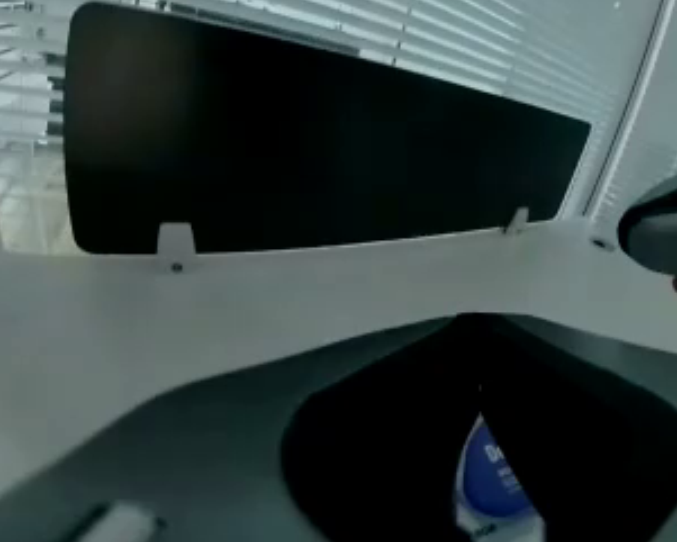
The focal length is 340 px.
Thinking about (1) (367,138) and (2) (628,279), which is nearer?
(1) (367,138)

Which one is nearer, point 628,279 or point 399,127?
point 399,127

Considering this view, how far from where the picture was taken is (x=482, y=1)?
31.5 centimetres

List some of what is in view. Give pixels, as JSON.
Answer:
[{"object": "wet wipes pack", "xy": [489, 480]}]

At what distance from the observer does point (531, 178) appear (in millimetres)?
533

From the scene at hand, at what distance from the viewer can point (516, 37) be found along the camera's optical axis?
361 millimetres

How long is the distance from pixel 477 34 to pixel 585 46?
27.9 centimetres

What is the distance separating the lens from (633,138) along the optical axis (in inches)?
22.57

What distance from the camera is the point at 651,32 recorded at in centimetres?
41.7

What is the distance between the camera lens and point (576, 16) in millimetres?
355

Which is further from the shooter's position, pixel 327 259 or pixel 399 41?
pixel 327 259

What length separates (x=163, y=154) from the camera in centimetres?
31.8

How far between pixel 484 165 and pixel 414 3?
26.8 cm

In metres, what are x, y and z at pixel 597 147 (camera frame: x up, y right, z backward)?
(0.259, 0.586, -0.590)

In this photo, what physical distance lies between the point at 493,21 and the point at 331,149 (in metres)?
0.29

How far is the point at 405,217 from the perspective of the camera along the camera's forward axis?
481mm

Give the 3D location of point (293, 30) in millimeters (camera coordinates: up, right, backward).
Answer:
(233, -63, -301)

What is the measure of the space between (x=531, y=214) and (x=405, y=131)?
37.7 cm
